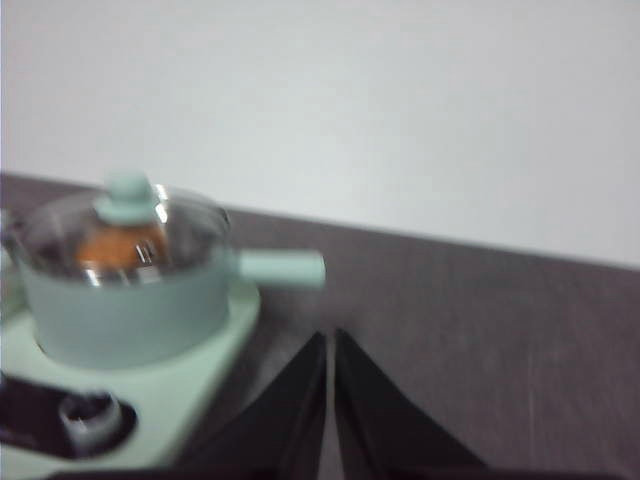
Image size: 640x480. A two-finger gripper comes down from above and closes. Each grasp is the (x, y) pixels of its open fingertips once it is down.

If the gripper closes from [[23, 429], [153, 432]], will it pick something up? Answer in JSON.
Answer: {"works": true}

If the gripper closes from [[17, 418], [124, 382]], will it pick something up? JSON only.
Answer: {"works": false, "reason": "misses"}

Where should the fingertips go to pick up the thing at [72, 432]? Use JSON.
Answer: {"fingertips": [[29, 421], [151, 432]]}

